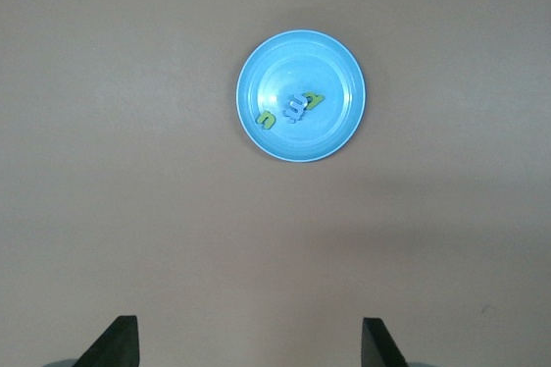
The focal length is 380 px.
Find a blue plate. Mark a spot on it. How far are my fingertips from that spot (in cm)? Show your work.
Where the fingertips would meet: pixel (249, 339), depth ≈ 16.4 cm
Blue plate: pixel (300, 92), depth ≈ 60.6 cm
Forward = object depth − fingertip depth = 60.6 − 16.4 = 44.2 cm
Right of the fingertips ≈ 5.3 cm
Down from the fingertips ≈ -22.6 cm
Straight-line distance = √(forward² + right² + down²) = √(44.2² + 5.3² + (-22.6)²) = 49.9 cm
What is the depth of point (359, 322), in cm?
67.5
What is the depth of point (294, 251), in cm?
65.7
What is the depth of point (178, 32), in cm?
60.2
